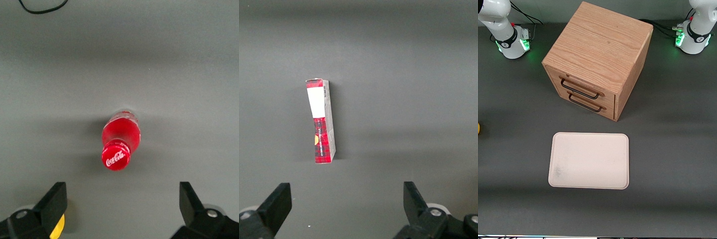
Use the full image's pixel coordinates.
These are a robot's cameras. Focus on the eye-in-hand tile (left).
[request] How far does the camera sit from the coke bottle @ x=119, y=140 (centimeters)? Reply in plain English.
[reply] The camera is separated from the coke bottle @ x=119, y=140 by 18.8 centimeters.
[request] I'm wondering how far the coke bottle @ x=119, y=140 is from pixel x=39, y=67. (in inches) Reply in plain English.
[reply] The Euclidean distance from pixel x=39, y=67 to the coke bottle @ x=119, y=140 measures 9.6 inches.
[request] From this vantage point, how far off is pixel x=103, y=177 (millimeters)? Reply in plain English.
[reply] The camera sees pixel x=103, y=177 at a depth of 376 millimeters.
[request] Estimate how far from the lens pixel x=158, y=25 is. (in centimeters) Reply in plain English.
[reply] From the viewpoint of this photo, pixel x=158, y=25 is 32.7 centimeters away.
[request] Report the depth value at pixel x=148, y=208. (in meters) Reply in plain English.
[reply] The camera is separated from pixel x=148, y=208 by 0.381 meters.
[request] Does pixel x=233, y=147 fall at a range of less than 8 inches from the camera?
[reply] No.
